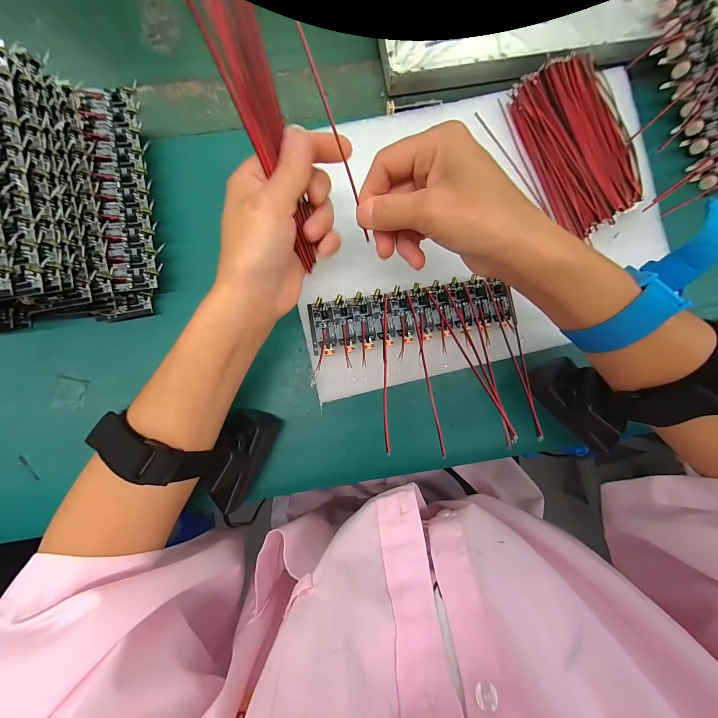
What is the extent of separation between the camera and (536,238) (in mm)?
143

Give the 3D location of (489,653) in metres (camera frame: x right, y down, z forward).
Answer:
(0.067, 0.151, 0.156)

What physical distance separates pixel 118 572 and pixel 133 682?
0.191 ft

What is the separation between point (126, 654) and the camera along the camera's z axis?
14.4cm

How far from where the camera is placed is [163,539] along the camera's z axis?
21.2 cm

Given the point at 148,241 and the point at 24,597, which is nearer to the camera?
the point at 24,597

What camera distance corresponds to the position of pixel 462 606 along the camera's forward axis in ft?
0.57

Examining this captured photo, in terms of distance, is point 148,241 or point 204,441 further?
point 148,241

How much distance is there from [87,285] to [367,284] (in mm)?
201

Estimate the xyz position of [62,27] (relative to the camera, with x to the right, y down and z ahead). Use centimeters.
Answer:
(-26.5, -29.7, 27.2)

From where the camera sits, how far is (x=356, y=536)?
7.93 inches

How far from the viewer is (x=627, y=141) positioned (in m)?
0.24

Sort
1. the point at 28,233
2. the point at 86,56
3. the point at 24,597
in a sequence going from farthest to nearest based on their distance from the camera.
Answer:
the point at 86,56
the point at 28,233
the point at 24,597

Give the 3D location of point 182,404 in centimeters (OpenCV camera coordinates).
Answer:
(-10.2, 2.6, 17.6)

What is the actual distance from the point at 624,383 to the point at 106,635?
30.1 centimetres

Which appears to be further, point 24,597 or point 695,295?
point 695,295

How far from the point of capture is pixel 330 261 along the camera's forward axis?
0.25 m

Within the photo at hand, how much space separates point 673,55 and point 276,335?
40.4cm

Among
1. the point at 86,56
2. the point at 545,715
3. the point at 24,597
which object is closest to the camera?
the point at 545,715

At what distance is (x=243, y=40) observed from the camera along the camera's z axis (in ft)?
0.48

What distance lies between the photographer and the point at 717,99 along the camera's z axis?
25.9cm

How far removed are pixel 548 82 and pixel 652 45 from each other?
0.09m

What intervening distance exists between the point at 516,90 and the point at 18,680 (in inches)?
19.03
